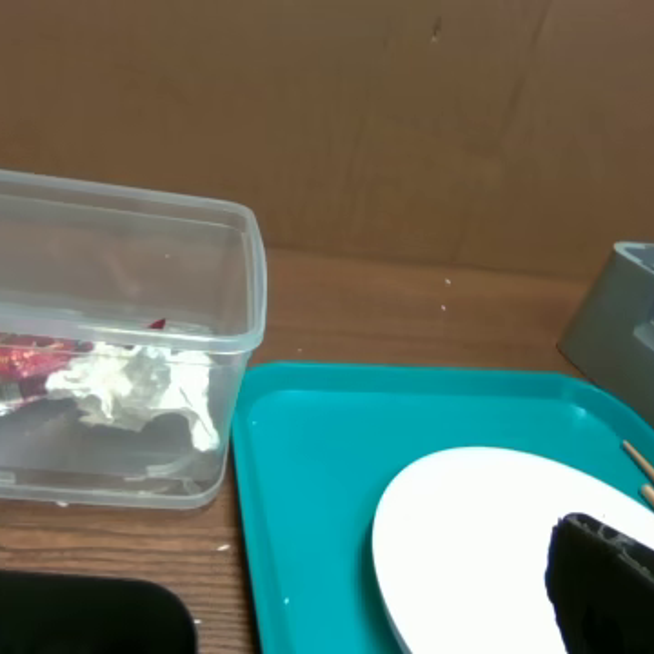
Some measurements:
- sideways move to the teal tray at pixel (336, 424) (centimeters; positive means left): -4
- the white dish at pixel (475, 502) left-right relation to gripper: right
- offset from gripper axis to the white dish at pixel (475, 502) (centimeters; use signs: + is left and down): -12, 16
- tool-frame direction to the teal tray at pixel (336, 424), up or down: down
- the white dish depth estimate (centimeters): 33
